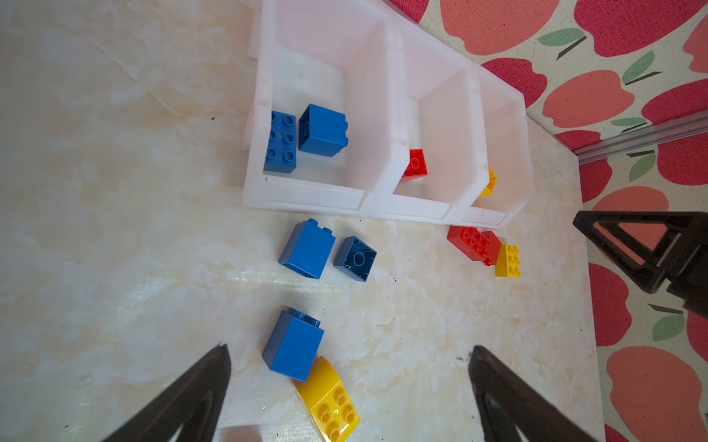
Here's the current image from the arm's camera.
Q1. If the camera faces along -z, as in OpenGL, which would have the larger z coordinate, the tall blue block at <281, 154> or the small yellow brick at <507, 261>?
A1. the tall blue block

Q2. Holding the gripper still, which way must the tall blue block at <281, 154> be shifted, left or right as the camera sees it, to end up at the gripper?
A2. right

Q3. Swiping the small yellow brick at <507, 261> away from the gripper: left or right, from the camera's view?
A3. right

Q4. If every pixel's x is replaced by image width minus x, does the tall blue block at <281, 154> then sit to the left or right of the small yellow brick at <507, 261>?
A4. right

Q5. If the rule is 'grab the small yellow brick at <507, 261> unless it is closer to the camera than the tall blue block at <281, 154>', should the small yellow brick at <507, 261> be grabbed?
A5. yes

